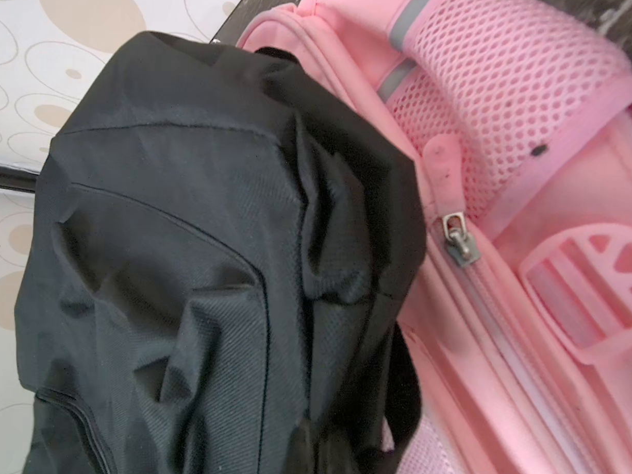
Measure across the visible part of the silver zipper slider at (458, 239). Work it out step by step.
Actual span ≈ 1.8 cm
Edges: (447, 214), (469, 264)
Apparent span = √((469 - 447)² + (264 - 214)²) = 55 px
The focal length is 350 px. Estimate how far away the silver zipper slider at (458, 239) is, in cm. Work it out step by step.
Distance = focal length · actual span / apparent span = 350 · 1.8 / 55 = 11.5 cm
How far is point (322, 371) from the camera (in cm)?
9.1
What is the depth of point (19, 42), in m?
0.425
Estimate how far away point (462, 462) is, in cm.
11.4
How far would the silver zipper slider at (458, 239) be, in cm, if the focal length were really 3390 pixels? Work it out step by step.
Distance = focal length · actual span / apparent span = 3390 · 1.8 / 55 = 110.9 cm
